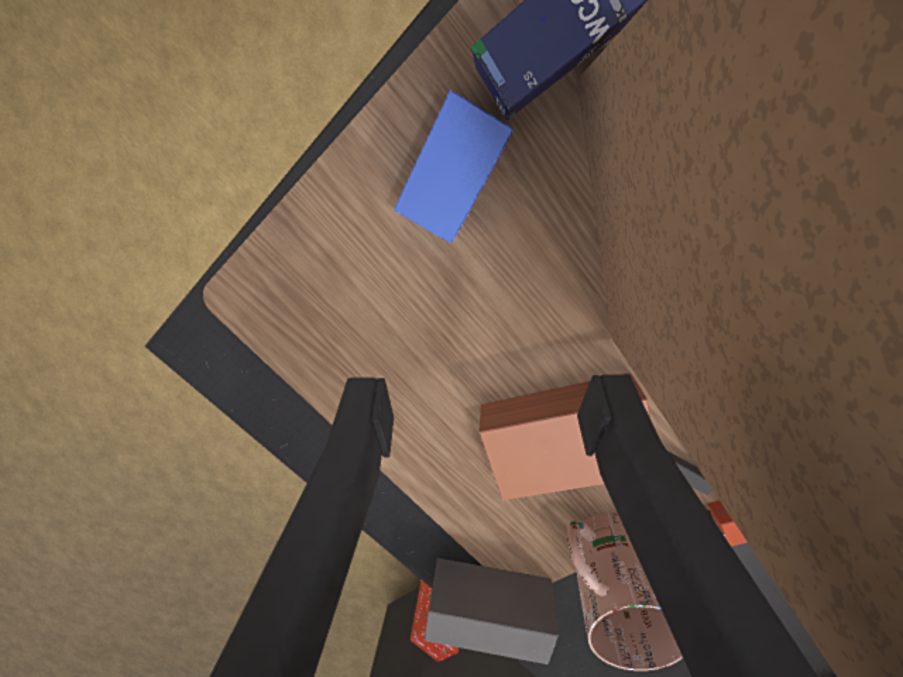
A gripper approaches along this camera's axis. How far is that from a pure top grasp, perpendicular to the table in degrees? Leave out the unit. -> 23
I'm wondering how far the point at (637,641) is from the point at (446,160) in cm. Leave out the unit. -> 38.1
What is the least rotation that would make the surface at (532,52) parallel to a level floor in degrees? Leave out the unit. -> 0
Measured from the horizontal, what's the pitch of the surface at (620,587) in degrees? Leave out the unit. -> 89
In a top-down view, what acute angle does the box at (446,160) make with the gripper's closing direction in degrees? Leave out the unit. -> 60
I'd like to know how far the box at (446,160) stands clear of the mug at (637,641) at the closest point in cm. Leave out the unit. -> 23.8
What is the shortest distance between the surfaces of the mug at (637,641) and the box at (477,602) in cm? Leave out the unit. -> 3.8
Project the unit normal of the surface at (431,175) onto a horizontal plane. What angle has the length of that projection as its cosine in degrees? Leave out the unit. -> 90
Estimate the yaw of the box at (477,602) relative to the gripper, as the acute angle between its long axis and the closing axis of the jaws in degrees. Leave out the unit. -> 8
